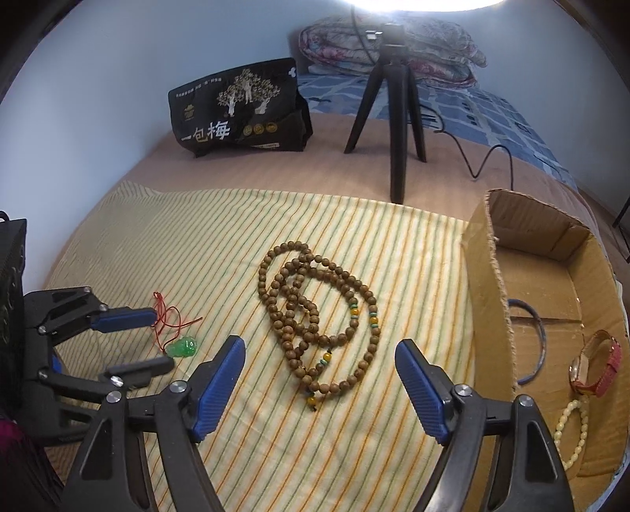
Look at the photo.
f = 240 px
Can you tell me whether the surface at (251,440) or the surface at (471,267) is closer to the camera?
Answer:
the surface at (251,440)
Which is further off, the surface at (436,182) or the surface at (436,370)?
Answer:
the surface at (436,182)
what is distance between the surface at (436,370) and the surface at (135,423)
Answer:
approx. 11.5 cm
Which is the more faraway one, the surface at (135,423) or the surface at (234,334)?
Answer:
the surface at (234,334)
Using depth, how far is the surface at (471,267) from the surface at (234,334)?
Answer:
approx. 19.4 cm
Taking depth into account, what's the distance between the surface at (186,254) and the surface at (436,182)?
Answer:
approx. 30.4 cm
